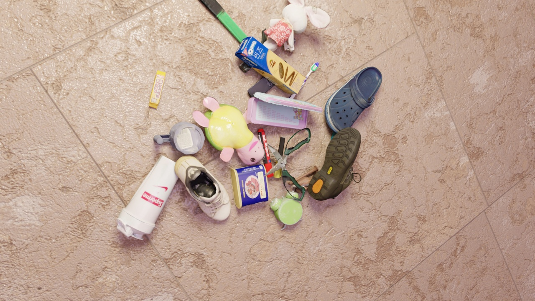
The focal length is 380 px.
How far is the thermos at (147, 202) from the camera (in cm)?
100.4
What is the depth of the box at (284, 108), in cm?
107.4
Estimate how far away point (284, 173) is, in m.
1.123
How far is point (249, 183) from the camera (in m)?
1.081
